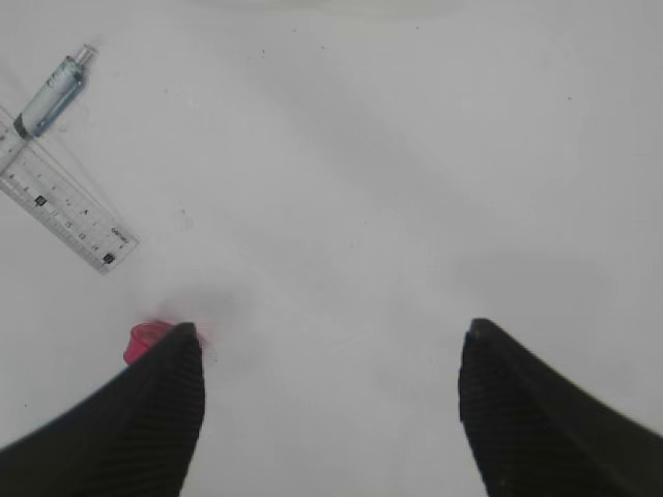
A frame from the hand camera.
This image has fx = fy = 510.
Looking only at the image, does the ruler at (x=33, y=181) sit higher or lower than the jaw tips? higher
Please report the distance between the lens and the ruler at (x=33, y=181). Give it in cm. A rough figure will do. about 30 centimetres
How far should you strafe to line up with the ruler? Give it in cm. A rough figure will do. left: 17 centimetres
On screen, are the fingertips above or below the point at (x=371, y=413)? above
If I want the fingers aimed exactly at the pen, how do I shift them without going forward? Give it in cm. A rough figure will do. left: 15 centimetres; up: 3 centimetres
